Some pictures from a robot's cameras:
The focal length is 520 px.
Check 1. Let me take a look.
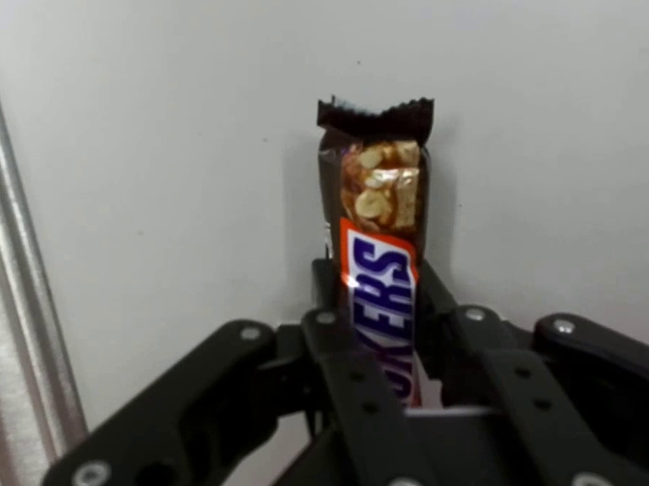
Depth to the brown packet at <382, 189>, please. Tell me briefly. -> Depth: 14.0cm.
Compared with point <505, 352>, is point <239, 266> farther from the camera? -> Yes.
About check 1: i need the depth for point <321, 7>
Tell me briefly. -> Roughly 15.7cm.
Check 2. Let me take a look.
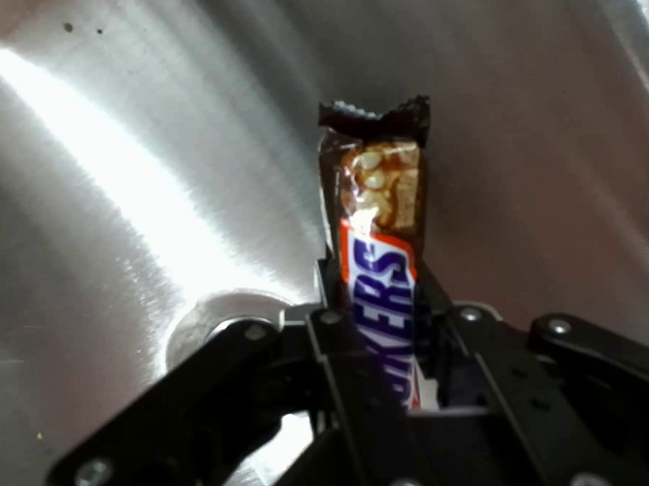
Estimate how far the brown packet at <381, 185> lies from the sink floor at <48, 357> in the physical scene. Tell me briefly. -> Straight line: 16.2cm.
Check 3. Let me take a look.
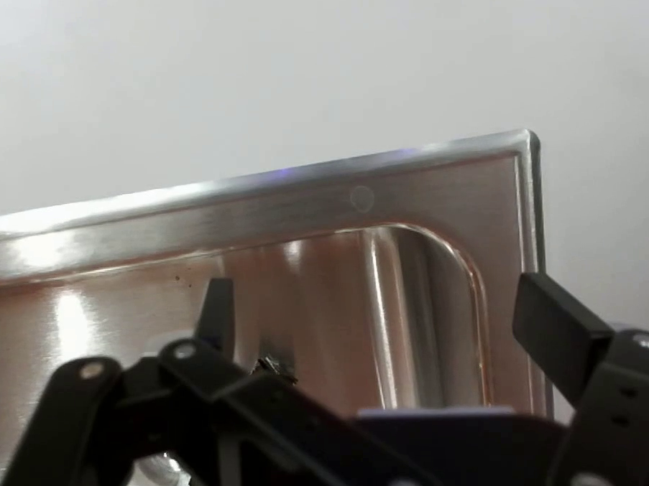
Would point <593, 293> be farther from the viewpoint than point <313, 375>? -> No.
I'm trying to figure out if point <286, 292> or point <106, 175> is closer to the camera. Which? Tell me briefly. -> Should be point <106, 175>.
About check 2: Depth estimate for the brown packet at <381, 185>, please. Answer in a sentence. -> I'd say 14.0cm.
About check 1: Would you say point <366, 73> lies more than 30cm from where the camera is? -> No.
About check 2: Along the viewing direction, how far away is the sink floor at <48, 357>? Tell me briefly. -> Close to 21.2cm.
